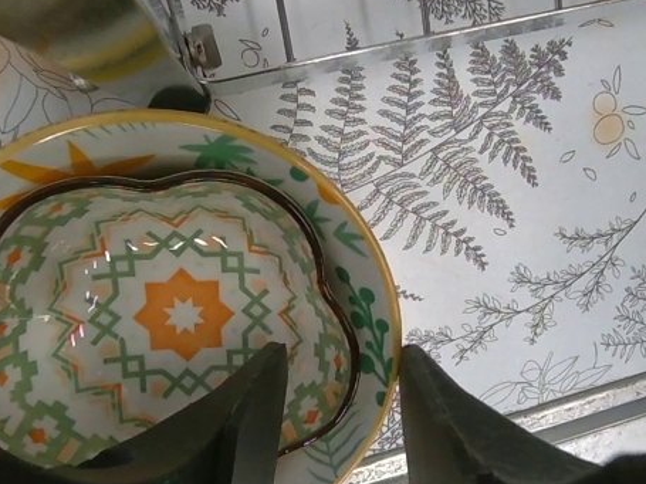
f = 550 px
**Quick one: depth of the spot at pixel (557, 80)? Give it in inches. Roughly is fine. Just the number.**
8

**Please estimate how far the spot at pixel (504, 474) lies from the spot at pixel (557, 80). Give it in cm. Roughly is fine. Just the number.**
18

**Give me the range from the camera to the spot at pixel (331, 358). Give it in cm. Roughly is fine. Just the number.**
16

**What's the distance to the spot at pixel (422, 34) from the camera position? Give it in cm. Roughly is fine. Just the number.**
20

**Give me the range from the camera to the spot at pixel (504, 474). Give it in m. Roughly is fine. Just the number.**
0.06

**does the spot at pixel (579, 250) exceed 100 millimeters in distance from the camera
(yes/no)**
yes

